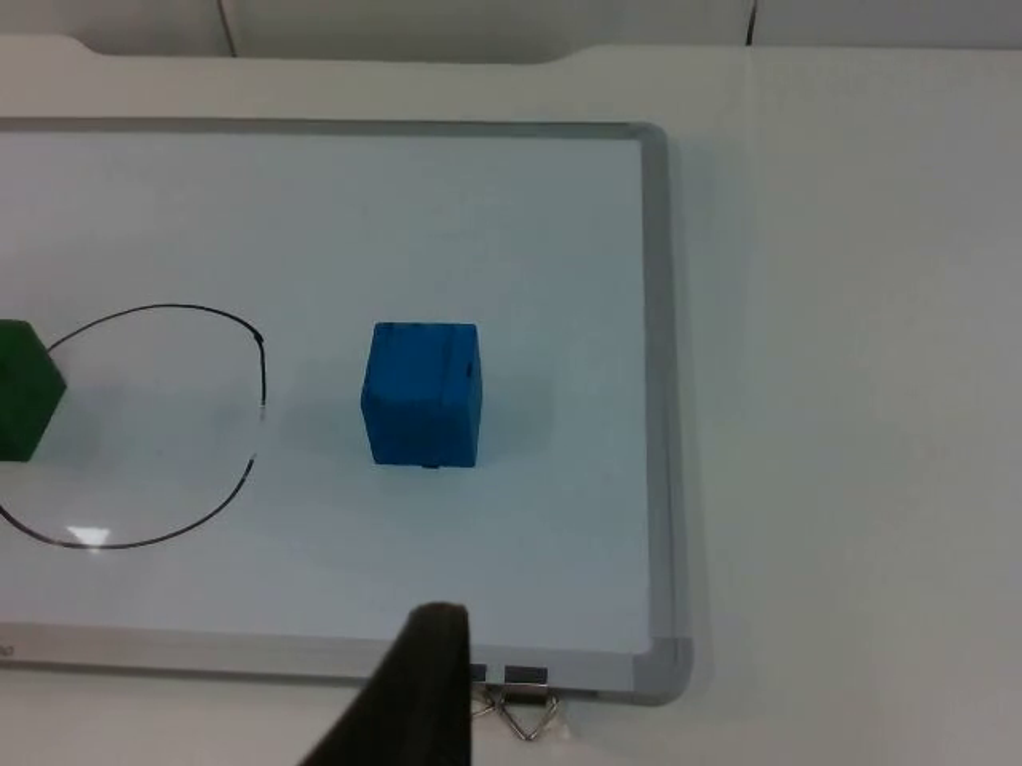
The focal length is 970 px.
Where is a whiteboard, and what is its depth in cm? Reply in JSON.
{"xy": [249, 254], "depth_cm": 57.5}
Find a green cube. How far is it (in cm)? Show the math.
Position in the image: (34, 386)
Endpoints: (32, 329), (32, 454)
Apparent size = 454 − 329 = 125 px
Actual size ≈ 6.3 cm
Depth = focal length × actual size / apparent size = 970 × 6.3 / 125 = 48.9 cm
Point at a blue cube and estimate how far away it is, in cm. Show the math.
Position in the image: (423, 374)
Endpoints: (420, 465), (423, 324)
Apparent size = √((423 − 420)² + (465 − 324)²) = 141 px
Actual size ≈ 6.7 cm
Depth = focal length × actual size / apparent size = 970 × 6.7 / 141 = 46.1 cm
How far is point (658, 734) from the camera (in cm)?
38.7
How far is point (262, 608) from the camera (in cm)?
42.5
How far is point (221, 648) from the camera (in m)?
0.415
